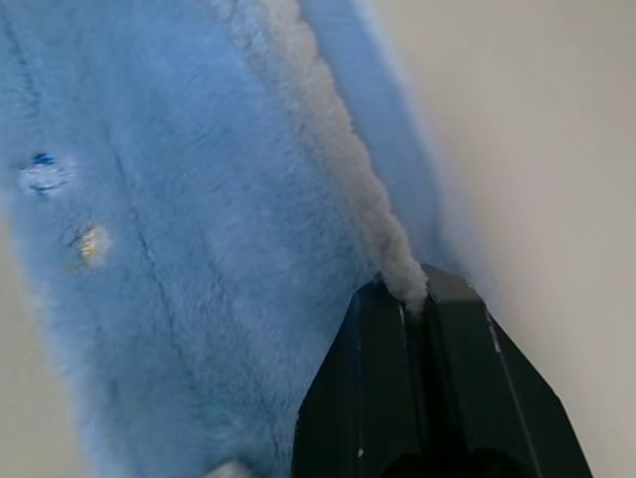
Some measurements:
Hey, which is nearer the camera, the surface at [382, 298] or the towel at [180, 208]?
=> the surface at [382, 298]
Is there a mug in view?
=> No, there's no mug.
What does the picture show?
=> A black gripper pinches the grey edge of a fuzzy blue cloth lying over a plain beige surface.
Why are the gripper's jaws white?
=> They aren't white; they're black.
